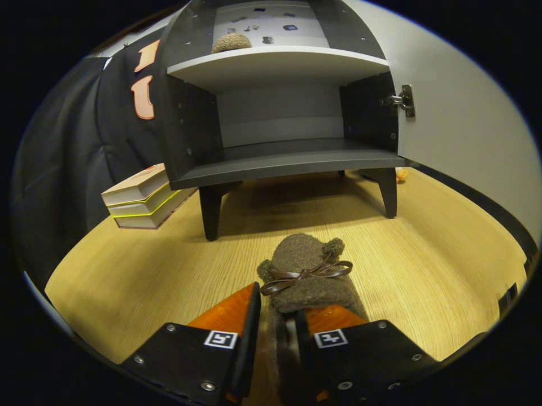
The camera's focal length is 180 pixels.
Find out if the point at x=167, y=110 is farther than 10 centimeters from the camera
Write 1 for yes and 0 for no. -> 1
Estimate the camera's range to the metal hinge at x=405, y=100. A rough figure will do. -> roughly 16 centimeters
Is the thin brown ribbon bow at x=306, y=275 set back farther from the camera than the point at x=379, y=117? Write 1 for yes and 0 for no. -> 0
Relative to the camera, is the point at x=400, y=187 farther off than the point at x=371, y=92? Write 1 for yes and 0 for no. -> 1
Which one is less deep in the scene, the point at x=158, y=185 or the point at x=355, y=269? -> the point at x=355, y=269
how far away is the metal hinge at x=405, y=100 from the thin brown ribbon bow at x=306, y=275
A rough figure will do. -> roughly 27 centimeters
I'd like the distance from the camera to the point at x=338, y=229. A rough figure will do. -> roughly 26 centimeters
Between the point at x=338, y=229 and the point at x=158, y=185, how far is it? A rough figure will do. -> roughly 35 centimeters
